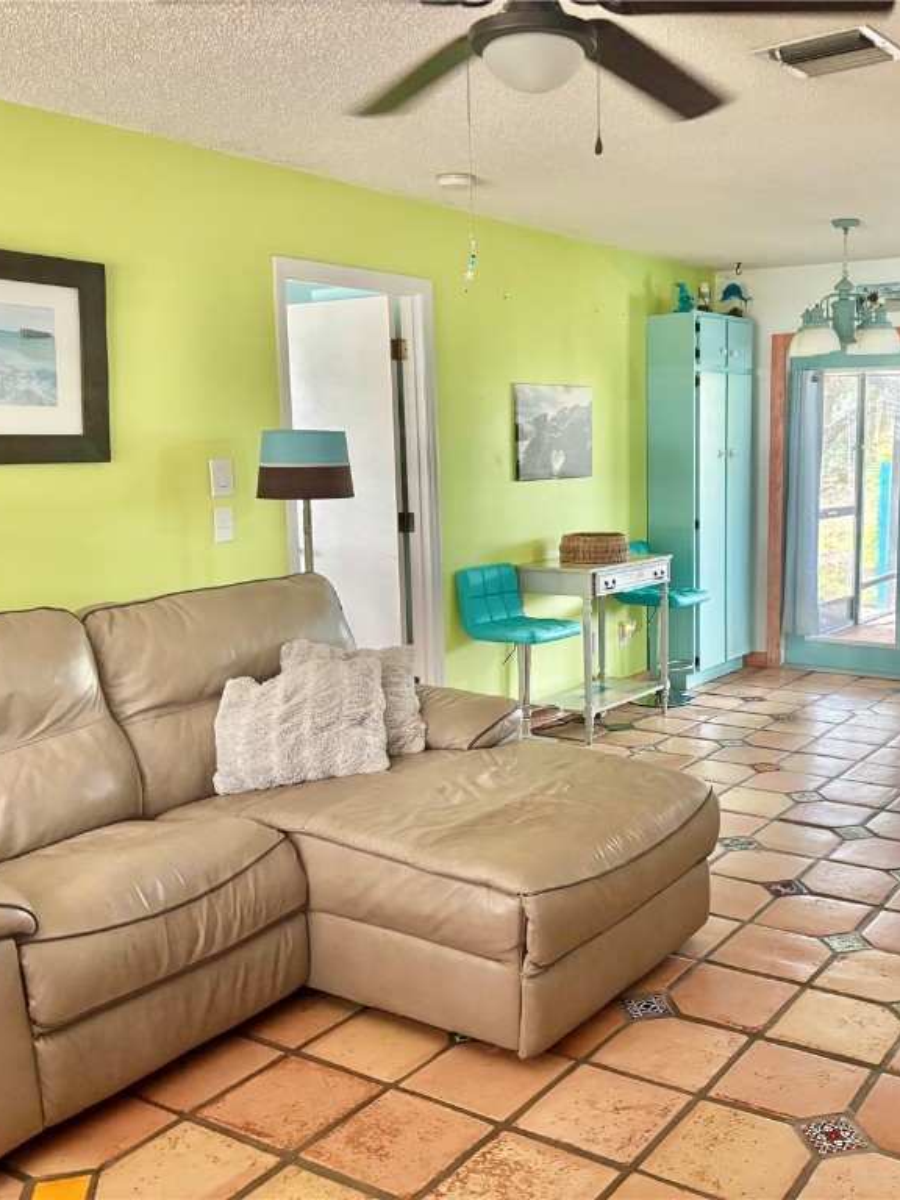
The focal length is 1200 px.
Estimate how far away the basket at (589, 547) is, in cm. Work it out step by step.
Edges: (558, 549), (628, 549)
Real size ≈ 35.7 cm
Apparent size = 628 - 558 = 70 px
Depth = focal length · real size / apparent size = 1200 · 35.7 / 70 = 612.0 cm
